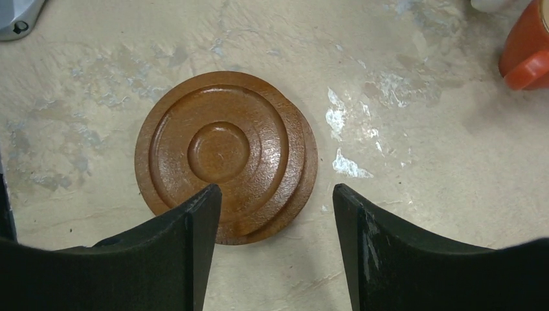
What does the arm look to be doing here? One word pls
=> Reaching
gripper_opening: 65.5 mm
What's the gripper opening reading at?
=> The gripper opening reads 65.5 mm.
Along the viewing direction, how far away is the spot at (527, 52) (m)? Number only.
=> 0.172
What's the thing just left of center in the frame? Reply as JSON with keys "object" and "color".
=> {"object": "round wooden disc with concentric grooves", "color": "brown"}
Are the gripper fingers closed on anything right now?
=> No, the fingers are open with nothing between them.
